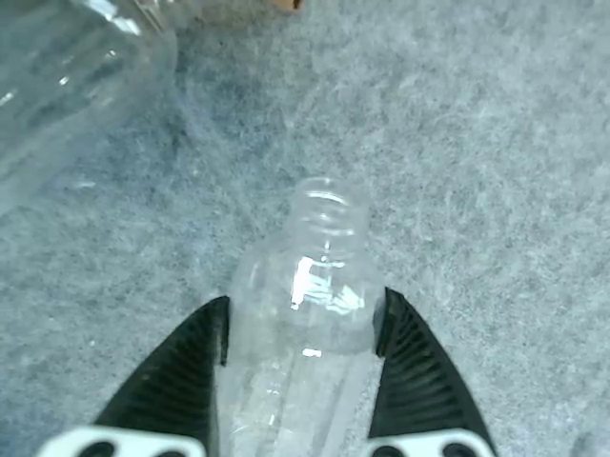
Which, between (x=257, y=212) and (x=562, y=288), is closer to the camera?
(x=257, y=212)

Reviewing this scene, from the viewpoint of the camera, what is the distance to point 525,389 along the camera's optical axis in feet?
0.64

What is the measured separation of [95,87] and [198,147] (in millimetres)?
39

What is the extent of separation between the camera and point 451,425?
0.08 metres

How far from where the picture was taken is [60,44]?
14.4 centimetres

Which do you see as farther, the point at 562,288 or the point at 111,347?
the point at 562,288

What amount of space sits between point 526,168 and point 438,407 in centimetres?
13.0

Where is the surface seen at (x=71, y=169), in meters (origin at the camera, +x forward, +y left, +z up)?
(0.150, 0.085, 0.021)

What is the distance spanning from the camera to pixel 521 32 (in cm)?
17.3

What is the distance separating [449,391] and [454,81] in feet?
0.41

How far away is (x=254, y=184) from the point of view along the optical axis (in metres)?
0.16

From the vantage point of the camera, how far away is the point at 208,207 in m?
0.16

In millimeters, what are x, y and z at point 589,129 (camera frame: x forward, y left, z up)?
(184, -117, 42)

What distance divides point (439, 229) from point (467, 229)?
0.01 m

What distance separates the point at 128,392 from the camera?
83 mm

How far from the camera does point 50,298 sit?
0.15 m

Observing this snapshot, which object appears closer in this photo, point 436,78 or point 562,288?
point 436,78

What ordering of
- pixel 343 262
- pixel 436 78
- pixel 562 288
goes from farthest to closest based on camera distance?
pixel 562 288 → pixel 436 78 → pixel 343 262

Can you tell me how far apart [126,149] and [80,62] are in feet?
0.10

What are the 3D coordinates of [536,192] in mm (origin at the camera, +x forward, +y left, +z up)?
(183, -94, 15)

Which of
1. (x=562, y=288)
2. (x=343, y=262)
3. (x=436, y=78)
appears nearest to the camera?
(x=343, y=262)

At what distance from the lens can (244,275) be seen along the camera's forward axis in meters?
0.16
